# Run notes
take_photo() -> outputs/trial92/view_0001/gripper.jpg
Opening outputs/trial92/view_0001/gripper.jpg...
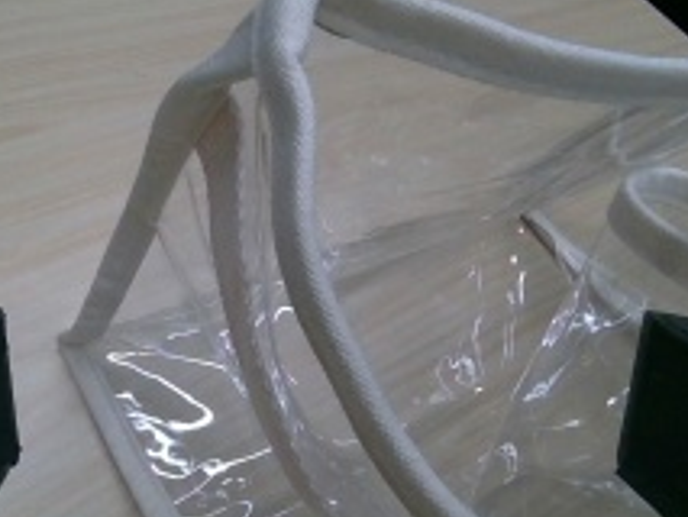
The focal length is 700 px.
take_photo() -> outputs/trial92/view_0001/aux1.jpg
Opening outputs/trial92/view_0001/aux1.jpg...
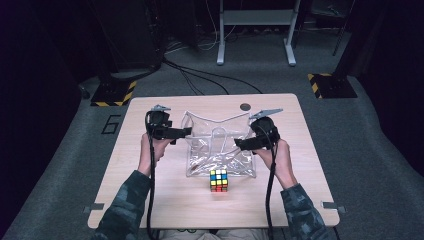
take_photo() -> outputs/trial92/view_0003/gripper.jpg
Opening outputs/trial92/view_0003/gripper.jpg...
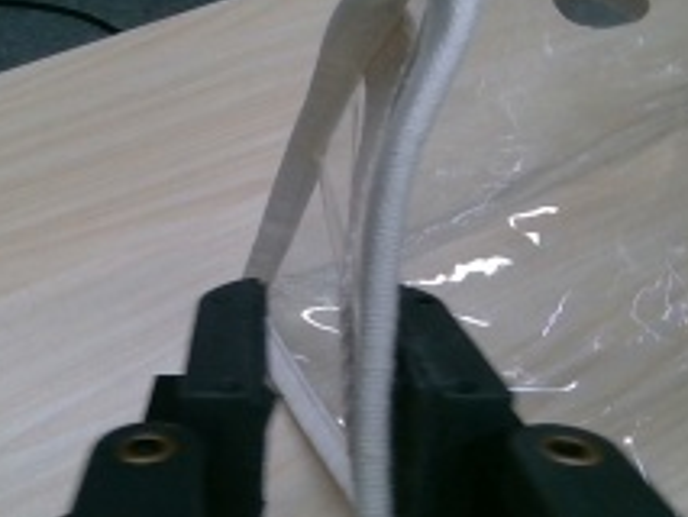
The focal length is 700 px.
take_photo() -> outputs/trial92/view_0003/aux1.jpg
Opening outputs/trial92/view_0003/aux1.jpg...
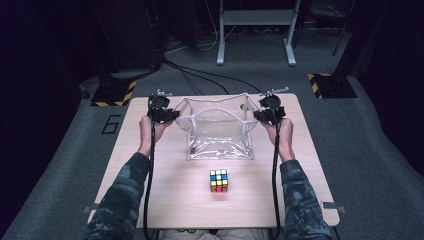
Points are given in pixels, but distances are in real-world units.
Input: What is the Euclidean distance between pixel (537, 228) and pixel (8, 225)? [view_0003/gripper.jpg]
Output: 22.3 cm
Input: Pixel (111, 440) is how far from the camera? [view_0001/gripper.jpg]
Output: 24.5 cm
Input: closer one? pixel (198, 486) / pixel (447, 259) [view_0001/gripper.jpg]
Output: Pixel (198, 486)
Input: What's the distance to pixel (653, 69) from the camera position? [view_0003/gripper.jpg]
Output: 36.9 cm
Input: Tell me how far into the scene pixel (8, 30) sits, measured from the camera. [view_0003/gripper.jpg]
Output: 125.0 cm
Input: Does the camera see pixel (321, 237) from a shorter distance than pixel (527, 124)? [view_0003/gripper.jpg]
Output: Yes
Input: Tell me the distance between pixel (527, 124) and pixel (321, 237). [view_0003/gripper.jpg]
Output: 11.7 cm
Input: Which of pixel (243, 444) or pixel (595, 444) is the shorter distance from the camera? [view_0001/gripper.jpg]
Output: Pixel (243, 444)
